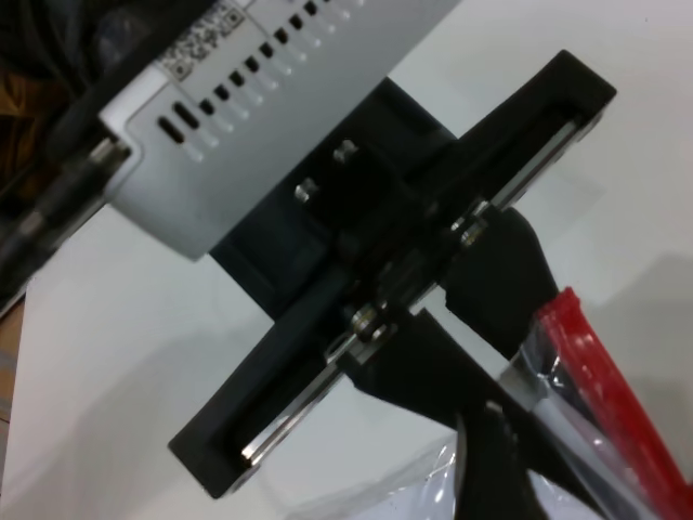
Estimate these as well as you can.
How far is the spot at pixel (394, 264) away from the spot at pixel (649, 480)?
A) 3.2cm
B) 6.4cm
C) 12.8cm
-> B
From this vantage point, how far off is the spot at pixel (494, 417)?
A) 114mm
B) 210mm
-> A
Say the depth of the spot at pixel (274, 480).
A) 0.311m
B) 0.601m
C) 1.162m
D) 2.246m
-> A
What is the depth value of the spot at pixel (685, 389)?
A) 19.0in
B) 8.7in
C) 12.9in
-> B
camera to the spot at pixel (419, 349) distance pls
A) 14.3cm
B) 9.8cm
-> A
